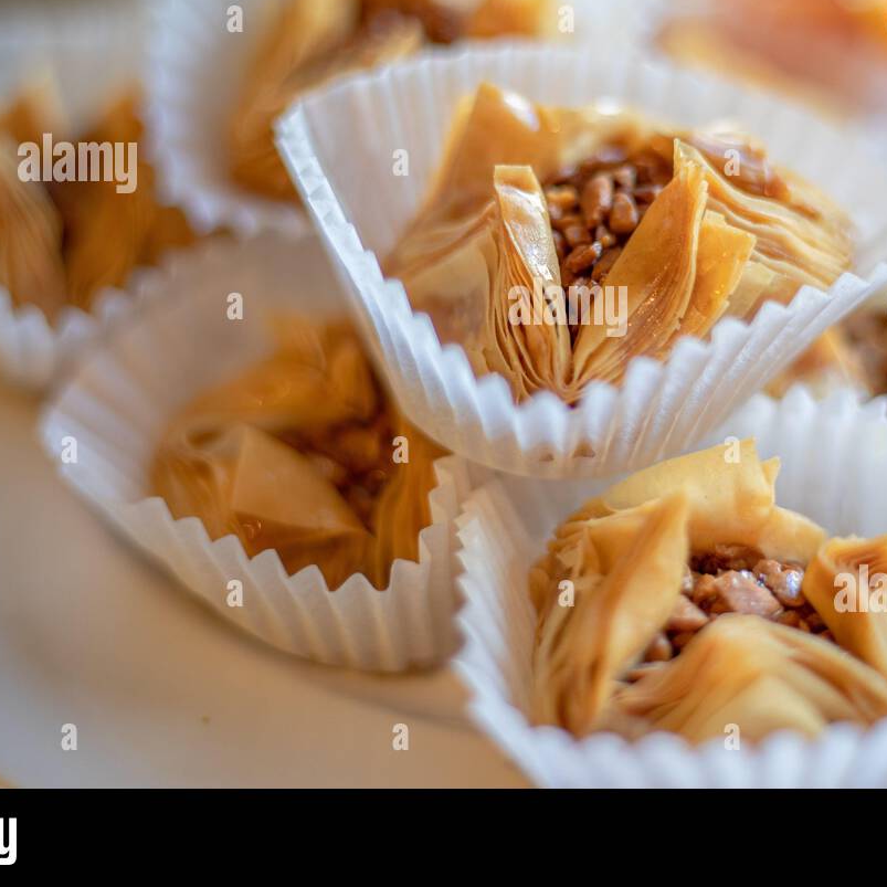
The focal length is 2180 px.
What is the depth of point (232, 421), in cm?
26.0
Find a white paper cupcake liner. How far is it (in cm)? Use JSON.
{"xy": [650, 390], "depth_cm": 23.1}
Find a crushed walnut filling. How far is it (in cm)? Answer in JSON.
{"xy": [731, 594], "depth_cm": 22.8}
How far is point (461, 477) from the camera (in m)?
0.245
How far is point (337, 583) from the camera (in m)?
0.249
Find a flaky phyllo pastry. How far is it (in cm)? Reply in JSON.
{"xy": [601, 240], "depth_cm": 24.0}
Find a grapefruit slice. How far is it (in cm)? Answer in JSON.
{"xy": [791, 11], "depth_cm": 34.5}
